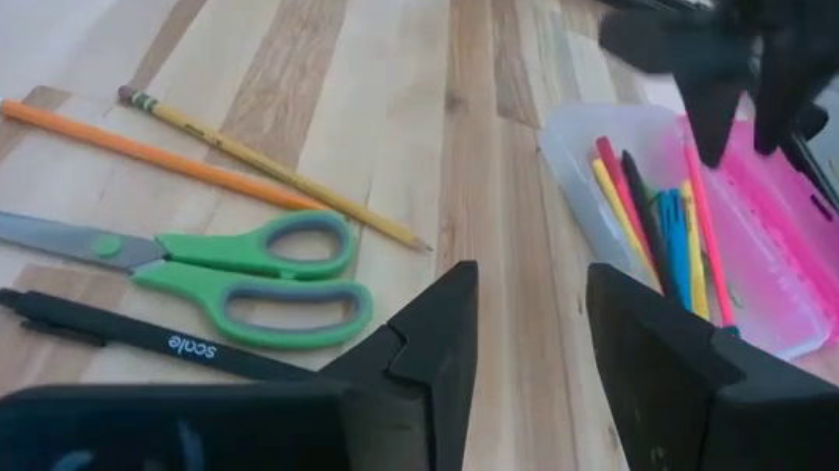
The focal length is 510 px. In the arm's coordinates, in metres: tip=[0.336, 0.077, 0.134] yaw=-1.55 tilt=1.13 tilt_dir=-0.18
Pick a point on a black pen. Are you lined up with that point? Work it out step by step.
Black pen: pixel (92, 325)
Where the gripper would land if lowered vertically: (366, 454)
Offset right in the picture: about -0.117 m
Offset up in the picture: about 0.032 m
Picture right, in the arm's axes = (cos(yaw), sin(yaw)) = (cos(-1.55), sin(-1.55)) = (0.021, -1.000)
Picture up, in the arm's axes = (-sin(yaw), cos(yaw)) = (1.000, 0.021)
Move = offset right * picture right + offset up * picture up = -0.117 * (0.021, -1.000) + 0.032 * (1.000, 0.021) = (0.030, 0.118) m
Goal = tip + move = (0.336, 0.077) + (0.030, 0.118) = (0.366, 0.195) m
Distance to move = sqrt(0.030^2 + 0.118^2) = 0.122 m
Lined up (within 0.02 m)? 0.122 >= 0.02, so no
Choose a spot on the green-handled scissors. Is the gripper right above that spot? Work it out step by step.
Green-handled scissors: pixel (214, 269)
Where the gripper would land if lowered vertically: (366, 454)
Offset right in the picture: about -0.084 m
Offset up in the picture: about 0.067 m
Picture right, in the arm's axes = (cos(yaw), sin(yaw)) = (cos(-1.55), sin(-1.55)) = (0.021, -1.000)
Picture up, in the arm's axes = (-sin(yaw), cos(yaw)) = (1.000, 0.021)
Move = offset right * picture right + offset up * picture up = -0.084 * (0.021, -1.000) + 0.067 * (1.000, 0.021) = (0.065, 0.085) m
Goal = tip + move = (0.336, 0.077) + (0.065, 0.085) = (0.401, 0.162) m
Distance to move = sqrt(0.065^2 + 0.085^2) = 0.107 m
Lined up (within 0.02 m)? 0.107 >= 0.02, so no
